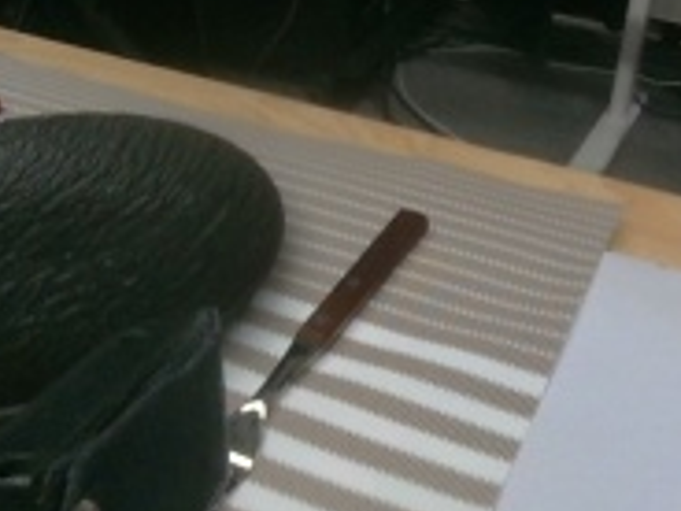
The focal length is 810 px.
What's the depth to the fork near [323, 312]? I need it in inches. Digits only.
13.4
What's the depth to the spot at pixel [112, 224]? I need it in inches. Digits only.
15.5
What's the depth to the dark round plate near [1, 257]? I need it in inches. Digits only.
14.9
